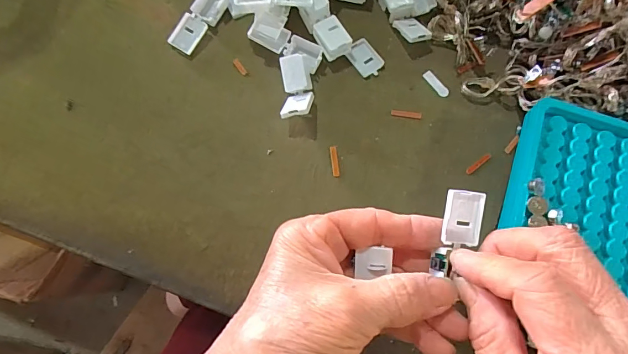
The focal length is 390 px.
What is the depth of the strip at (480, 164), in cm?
27.3
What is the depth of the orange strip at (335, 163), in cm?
27.0
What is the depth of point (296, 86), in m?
0.26
